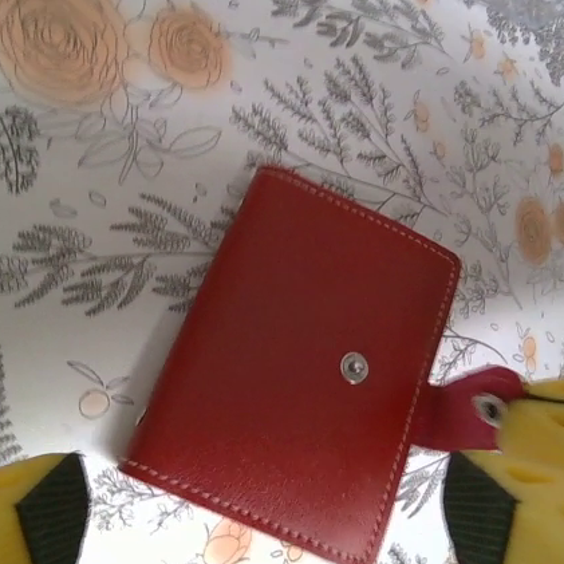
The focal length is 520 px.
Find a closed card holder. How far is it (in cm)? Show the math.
Pixel: (291, 366)
Edges: (269, 535), (414, 232)
Apparent size = √((414 − 269)² + (535 − 232)²) = 336 px
Physical size ≈ 10.6 cm
Depth = focal length × physical size / apparent size = 520 × 10.6 / 336 = 16.4 cm
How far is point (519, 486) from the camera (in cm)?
7.4
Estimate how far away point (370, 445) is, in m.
0.16
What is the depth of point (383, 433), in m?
0.16
